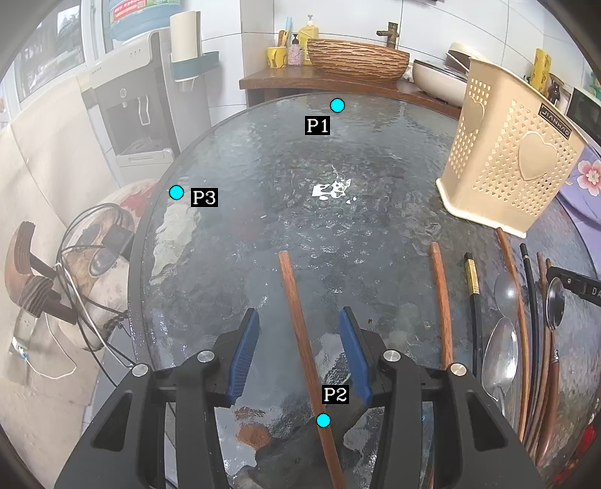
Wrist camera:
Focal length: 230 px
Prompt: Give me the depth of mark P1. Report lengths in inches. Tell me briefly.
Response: It's roughly 15.0 inches from the lens.

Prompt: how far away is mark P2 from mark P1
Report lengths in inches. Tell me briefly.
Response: Looks like 18.7 inches.

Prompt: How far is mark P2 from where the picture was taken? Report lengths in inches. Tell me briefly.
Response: Roughly 3.8 inches from the viewpoint.

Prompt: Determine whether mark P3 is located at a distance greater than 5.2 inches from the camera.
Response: yep

